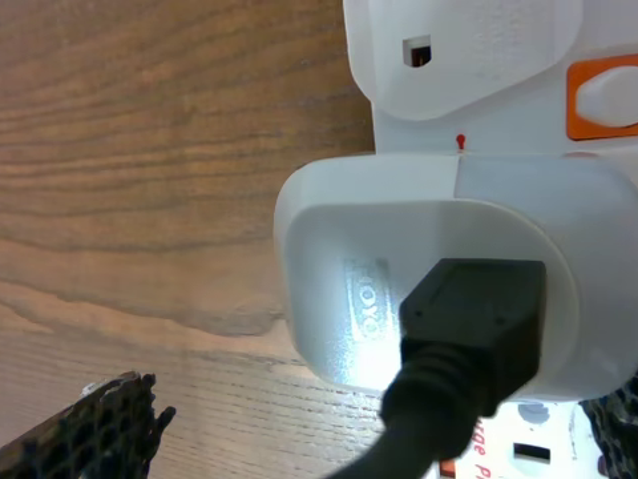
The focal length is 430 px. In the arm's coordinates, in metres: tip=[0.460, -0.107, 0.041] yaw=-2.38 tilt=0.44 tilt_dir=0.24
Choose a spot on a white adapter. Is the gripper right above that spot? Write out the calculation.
White adapter: at (461, 229)
Going straight down, the gripper lands at: (349, 395)
Offset right in the image: about 0.023 m
Offset up in the image: about 0.040 m
Image right, in the arm's axes = (cos(yaw), sin(yaw)) = (cos(-2.38), sin(-2.38)) = (-0.724, -0.690)
Image up, in the arm's axes = (-sin(yaw), cos(yaw)) = (0.690, -0.724)
Move = offset right * image right + offset up * image up = 0.023 * (-0.724, -0.690) + 0.040 * (0.690, -0.724) = (0.011, -0.045) m
Target = tip + move = (0.460, -0.107) + (0.011, -0.045) = (0.471, -0.152) m
Distance to move = sqrt(0.011^2 + (-0.045)^2) = 0.046 m
Lined up (within 0.02 m)? 0.046 >= 0.02, so no
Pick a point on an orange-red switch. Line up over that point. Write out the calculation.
Orange-red switch: at (621, 96)
Going straight down, the gripper lands at: (349, 395)
Offset right in the image: about 0.049 m
Offset up in the image: about 0.063 m
Image right, in the arm's axes = (cos(yaw), sin(yaw)) = (cos(-2.38), sin(-2.38)) = (-0.724, -0.690)
Image up, in the arm's axes = (-sin(yaw), cos(yaw)) = (0.690, -0.724)
Move = offset right * image right + offset up * image up = 0.049 * (-0.724, -0.690) + 0.063 * (0.690, -0.724) = (0.008, -0.079) m
Target = tip + move = (0.460, -0.107) + (0.008, -0.079) = (0.468, -0.186) m
Distance to move = sqrt(0.008^2 + (-0.079)^2) = 0.079 m
Lined up to begin with (within 0.02 m)? 0.079 >= 0.02, so no
